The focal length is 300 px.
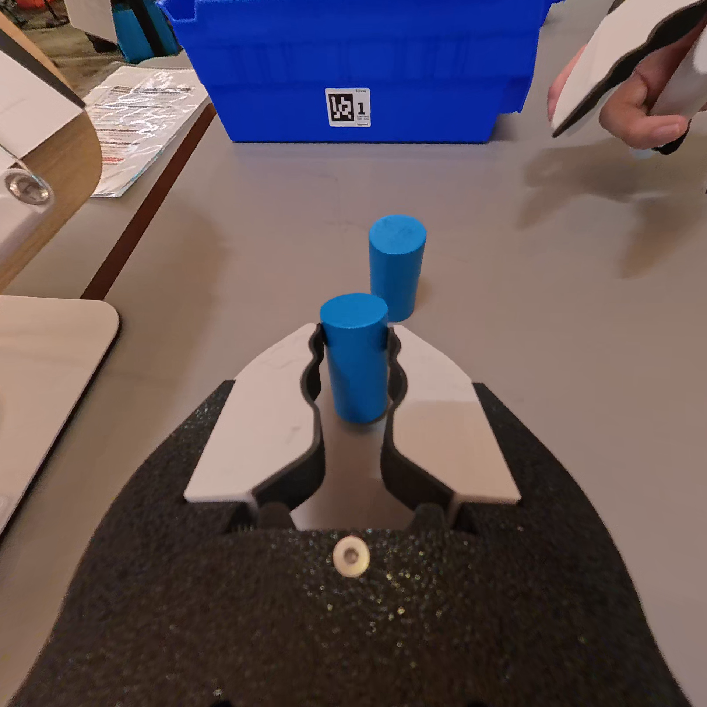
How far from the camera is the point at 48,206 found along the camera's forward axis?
11.9 centimetres

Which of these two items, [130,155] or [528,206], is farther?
[130,155]

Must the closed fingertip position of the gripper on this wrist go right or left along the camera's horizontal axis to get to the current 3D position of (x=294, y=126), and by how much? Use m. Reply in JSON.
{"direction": "left", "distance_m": 0.058}

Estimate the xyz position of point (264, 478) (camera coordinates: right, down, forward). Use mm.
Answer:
(-19, 27, 65)

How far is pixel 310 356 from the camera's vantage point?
104mm

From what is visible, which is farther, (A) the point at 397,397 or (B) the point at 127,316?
(B) the point at 127,316

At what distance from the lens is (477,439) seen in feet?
0.244

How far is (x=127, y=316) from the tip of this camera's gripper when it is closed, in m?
0.181

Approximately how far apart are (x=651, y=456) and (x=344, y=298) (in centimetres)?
17.1

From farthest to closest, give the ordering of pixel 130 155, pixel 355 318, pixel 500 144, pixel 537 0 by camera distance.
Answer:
pixel 130 155
pixel 500 144
pixel 537 0
pixel 355 318

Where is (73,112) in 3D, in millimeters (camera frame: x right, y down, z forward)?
(-125, -107, 132)

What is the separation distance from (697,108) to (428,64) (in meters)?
0.178

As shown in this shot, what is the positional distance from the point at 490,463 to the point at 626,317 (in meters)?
0.188

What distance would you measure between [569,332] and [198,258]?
10.78 inches

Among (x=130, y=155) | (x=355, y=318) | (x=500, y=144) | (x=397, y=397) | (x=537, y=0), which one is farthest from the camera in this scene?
(x=130, y=155)

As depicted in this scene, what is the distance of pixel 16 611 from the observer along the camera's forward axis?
137 millimetres

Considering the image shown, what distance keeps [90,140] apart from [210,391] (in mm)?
142

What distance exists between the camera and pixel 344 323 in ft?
0.394

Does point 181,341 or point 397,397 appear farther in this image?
point 181,341

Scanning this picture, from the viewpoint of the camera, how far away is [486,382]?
173mm

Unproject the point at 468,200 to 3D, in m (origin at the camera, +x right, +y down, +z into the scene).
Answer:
(0.097, -0.129, 0.250)

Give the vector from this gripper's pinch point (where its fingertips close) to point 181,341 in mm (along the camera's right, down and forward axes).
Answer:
(-117, 2, 60)

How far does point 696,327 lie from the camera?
0.179 m

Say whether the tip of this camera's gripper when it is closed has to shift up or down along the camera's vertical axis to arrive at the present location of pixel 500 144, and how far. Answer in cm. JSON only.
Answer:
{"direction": "up", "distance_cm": 18.9}

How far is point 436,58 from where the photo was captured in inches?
9.07

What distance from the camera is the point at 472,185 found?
25.8 centimetres

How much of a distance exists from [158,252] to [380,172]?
0.683 ft
